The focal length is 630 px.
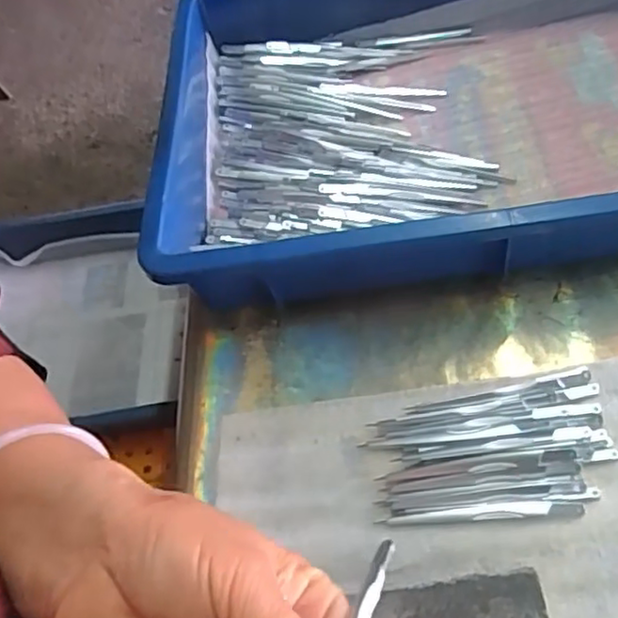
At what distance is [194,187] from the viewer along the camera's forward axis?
19.04 inches

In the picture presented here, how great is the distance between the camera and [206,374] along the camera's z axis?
0.422 m

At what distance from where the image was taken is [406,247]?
35.6 centimetres

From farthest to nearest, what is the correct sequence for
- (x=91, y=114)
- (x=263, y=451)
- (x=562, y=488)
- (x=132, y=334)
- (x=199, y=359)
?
(x=91, y=114) > (x=132, y=334) > (x=199, y=359) > (x=263, y=451) > (x=562, y=488)

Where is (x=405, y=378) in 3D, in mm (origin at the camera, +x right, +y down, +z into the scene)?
(60, 42, 389)

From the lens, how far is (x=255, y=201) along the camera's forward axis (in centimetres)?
45.7

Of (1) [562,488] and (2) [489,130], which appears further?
(2) [489,130]

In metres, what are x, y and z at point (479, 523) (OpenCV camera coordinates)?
(0.090, 0.112, 0.334)

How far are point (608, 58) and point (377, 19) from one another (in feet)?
0.660

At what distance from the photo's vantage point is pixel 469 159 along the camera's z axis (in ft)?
1.496

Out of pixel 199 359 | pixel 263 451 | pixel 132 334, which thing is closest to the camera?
pixel 263 451

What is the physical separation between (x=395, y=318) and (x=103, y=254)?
0.553 metres

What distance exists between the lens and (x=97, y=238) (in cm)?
84.6

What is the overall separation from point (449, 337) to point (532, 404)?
69 mm

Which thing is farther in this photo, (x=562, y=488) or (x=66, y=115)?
(x=66, y=115)

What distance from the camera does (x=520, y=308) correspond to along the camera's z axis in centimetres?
39.8

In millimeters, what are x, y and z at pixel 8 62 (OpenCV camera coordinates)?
(-743, -621, 1649)

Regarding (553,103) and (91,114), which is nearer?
(553,103)

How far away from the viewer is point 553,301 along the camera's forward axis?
397mm

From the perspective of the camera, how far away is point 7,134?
4.960 feet

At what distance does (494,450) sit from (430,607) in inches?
4.00

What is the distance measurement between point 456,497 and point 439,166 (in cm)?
23.5

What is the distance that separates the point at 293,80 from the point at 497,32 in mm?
187
